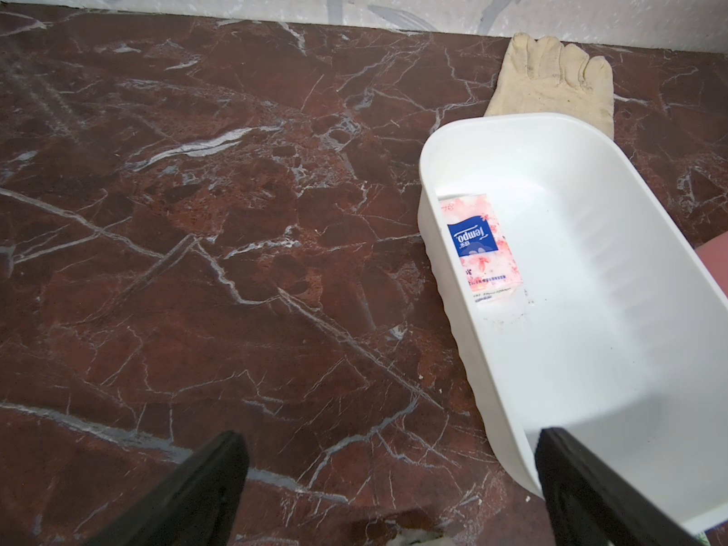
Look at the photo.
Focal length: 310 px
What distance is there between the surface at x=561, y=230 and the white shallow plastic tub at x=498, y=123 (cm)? That's roughly 10.7 centimetres.
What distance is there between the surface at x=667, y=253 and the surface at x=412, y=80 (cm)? That's roughly 28.5 centimetres.
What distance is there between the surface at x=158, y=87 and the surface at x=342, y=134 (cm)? That's roughly 18.0 centimetres.
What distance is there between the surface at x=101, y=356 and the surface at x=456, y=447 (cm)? That's roughly 22.9 centimetres.
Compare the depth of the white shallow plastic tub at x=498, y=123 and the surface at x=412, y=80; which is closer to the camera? The closer one is the white shallow plastic tub at x=498, y=123.
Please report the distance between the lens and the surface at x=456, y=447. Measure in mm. The camera is 190 millimetres from the surface at x=456, y=447.
